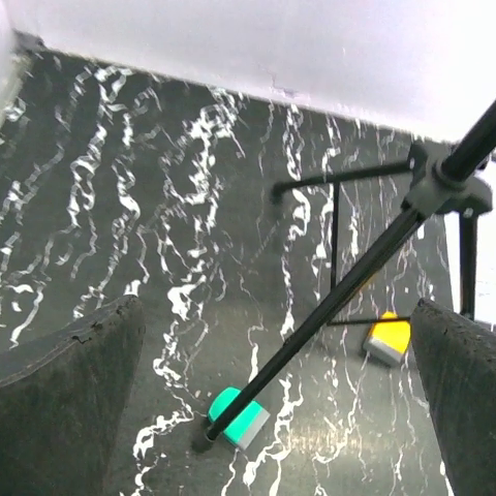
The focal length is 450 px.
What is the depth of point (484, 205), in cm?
29.8
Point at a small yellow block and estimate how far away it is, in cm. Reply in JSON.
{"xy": [386, 341], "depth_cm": 51.1}
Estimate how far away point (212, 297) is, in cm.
51.1
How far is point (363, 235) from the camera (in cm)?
60.6
